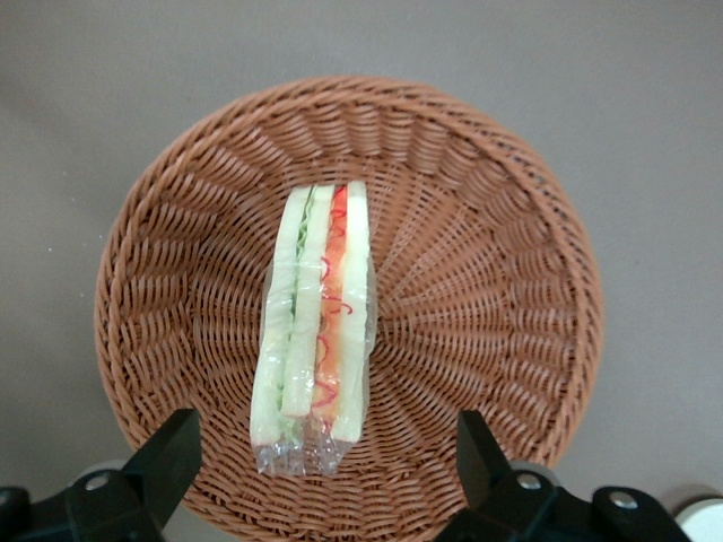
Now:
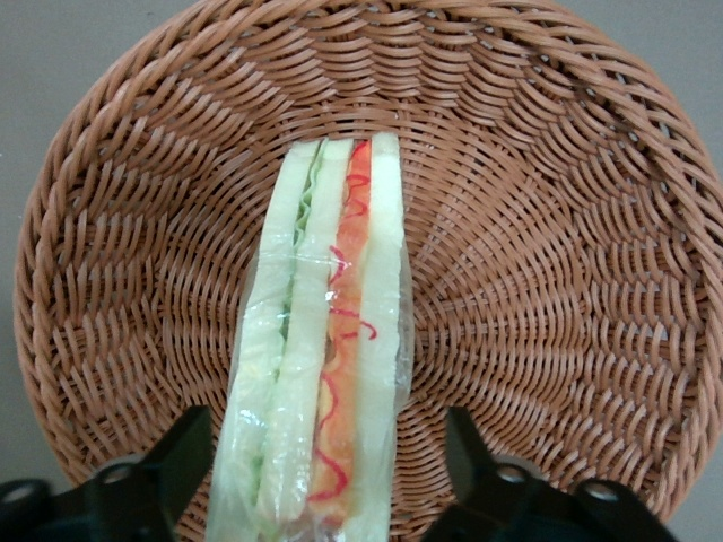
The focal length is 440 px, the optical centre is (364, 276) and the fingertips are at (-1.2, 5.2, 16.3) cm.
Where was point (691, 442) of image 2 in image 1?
[573, 388]
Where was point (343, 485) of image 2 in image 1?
[332, 397]
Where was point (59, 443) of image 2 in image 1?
[123, 408]
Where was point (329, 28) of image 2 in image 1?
[317, 116]
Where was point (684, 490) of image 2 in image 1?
[574, 423]
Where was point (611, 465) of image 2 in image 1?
[528, 415]
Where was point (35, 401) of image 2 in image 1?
[106, 377]
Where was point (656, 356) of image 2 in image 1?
[552, 331]
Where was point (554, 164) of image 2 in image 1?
[475, 199]
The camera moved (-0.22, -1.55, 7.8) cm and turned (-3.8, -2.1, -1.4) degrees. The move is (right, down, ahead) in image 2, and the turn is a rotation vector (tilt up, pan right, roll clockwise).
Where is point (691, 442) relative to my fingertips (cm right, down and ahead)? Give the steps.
Match in image 1: (573, 388)
Lens distortion: small
Without the rotation = (573, 388) rotated by (3.8, 2.1, 1.4) degrees = (587, 364)
Disparity in x = 587 - 691 = -104 px
Pixels from centre = 587 - 364 = 223 px
Depth = (focal length × move right - pixels from centre × move ahead) / disparity = (440 × (-0.22) - 223 × 7.8) / (-104) = (-96.8 - 1739.4) / (-104) = -1836.2 / (-104) = 17.7 cm
Right of the camera = (x - centre x) × depth / focal length = (691 - 364) × 17.7 / 440 = 13.2 cm
Down from the camera = (y - centre y) × depth / focal length = (442 - 276) × 17.7 / 440 = 6.7 cm
From the fingertips = (right, down, depth) - fingertips = (13.2, 6.7, 17.7) - (-1.2, 5.2, 16.3) = (14.4, 1.5, 1.4) cm
Between the fingers? no
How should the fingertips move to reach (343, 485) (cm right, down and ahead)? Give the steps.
Match in image 1: (332, 397)
Lens distortion: small
Without the rotation = (332, 397) rotated by (3.8, 2.1, 1.4) degrees = (346, 365)
Disparity in y = 365 - 485 = -120 px
Pixels from centre = 365 - 276 = 89 px
Depth = (focal length × move down - pixels from centre × move ahead) / disparity = (440 × (-1.55) - 89 × 7.8) / (-120) = (-682 - 694.2) / (-120) = -1376.2 / (-120) = 11.5 cm
Right of the camera = (x - centre x) × depth / focal length = (343 - 364) × 11.5 / 440 = -0.5 cm
Down from the camera = (y - centre y) × depth / focal length = (485 - 276) × 11.5 / 440 = 5.5 cm
From the fingertips = (right, down, depth) - fingertips = (-0.5, 5.5, 11.5) - (-1.2, 5.2, 16.3) = (0.7, 0.3, -4.8) cm
Between the fingers? maybe
